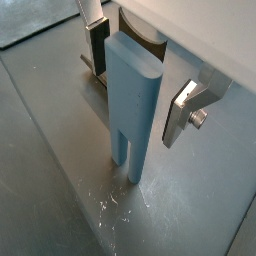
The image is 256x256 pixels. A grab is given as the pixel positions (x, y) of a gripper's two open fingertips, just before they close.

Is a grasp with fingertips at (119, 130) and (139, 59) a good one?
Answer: Yes

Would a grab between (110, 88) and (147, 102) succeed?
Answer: No

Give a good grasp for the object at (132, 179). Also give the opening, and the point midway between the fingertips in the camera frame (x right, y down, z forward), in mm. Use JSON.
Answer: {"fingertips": [[92, 78], [172, 105]], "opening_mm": 76, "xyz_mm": [5, -25, 143]}

